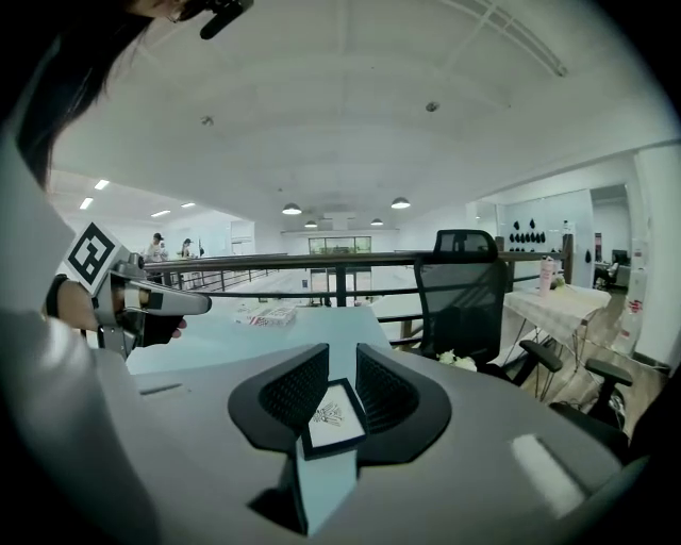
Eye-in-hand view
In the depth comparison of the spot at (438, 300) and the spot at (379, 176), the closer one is the spot at (438, 300).
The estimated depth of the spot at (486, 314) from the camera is 0.6m.
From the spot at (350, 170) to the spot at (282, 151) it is 1.9m.
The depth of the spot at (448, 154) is 2.9m.
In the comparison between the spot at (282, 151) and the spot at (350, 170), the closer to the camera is the spot at (282, 151).
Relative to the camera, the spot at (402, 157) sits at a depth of 3.4m.
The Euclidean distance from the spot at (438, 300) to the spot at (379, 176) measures 4.6m.
